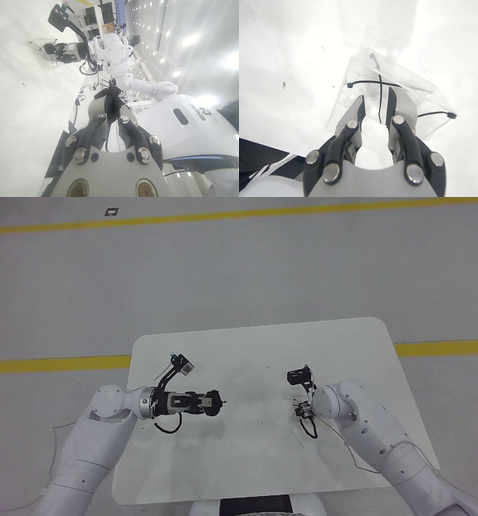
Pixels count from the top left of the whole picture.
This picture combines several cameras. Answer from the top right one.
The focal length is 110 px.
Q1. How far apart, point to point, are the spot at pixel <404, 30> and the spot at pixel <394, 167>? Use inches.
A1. approx. 4.2 inches

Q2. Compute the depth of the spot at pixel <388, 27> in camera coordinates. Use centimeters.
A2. approx. 9.5 centimeters

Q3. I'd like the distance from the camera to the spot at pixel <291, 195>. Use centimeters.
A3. approx. 32.2 centimeters

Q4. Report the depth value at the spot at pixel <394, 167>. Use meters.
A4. approx. 0.060 meters

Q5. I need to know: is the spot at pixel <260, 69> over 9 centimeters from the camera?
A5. yes

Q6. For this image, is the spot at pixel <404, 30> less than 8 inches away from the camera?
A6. yes

